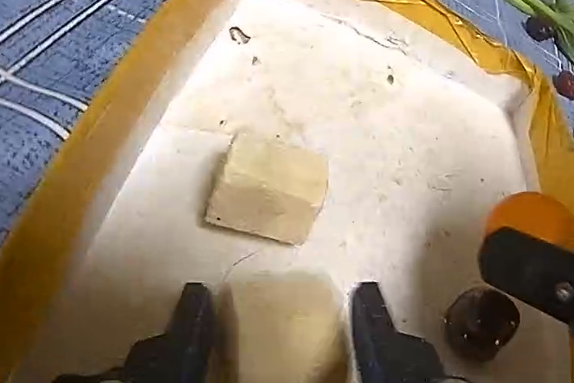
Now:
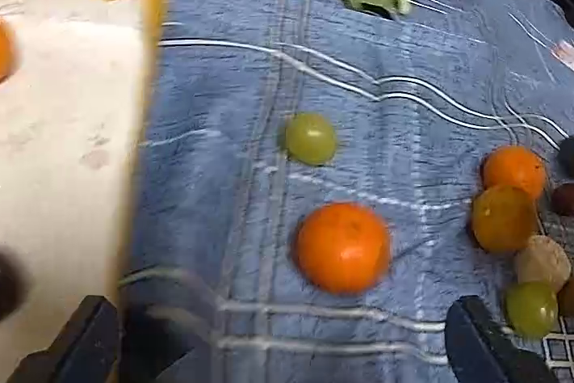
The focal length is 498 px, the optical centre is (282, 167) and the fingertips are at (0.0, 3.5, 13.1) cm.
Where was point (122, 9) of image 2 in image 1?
[498, 85]
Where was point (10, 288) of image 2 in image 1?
[508, 335]
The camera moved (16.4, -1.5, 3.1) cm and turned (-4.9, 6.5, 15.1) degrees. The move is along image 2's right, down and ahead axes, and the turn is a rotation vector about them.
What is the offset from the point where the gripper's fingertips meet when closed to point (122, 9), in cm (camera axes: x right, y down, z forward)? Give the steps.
Same point in image 1: (498, 85)
Lens distortion: too large to triangulate
Depth by eye ~ 24.8 cm
Right of the camera ~ -8.6 cm
Down from the camera ~ -8.5 cm
From the fingertips = (right, down, depth) - fingertips = (-8.6, -8.5, 24.8) - (0.0, 3.5, 13.1) = (-8.6, -12.0, 11.7) cm
Would closing now pinch that exact spot? no
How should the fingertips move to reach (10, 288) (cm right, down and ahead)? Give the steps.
Same point in image 1: (508, 335)
Lens distortion: too large to triangulate
Depth by eye ~ 14.2 cm
Right of the camera ~ -8.9 cm
Down from the camera ~ 4.0 cm
From the fingertips = (right, down, depth) - fingertips = (-8.9, 4.0, 14.2) - (0.0, 3.5, 13.1) = (-8.9, 0.5, 1.1) cm
Would closing now pinch that exact spot? no
